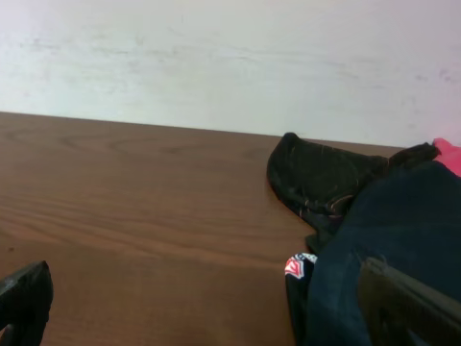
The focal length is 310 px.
Work out how far the gripper fingertips are from the navy cloth near column 427, row 222. Measure in centimeters. Answer in JSON. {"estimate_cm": 37.6}
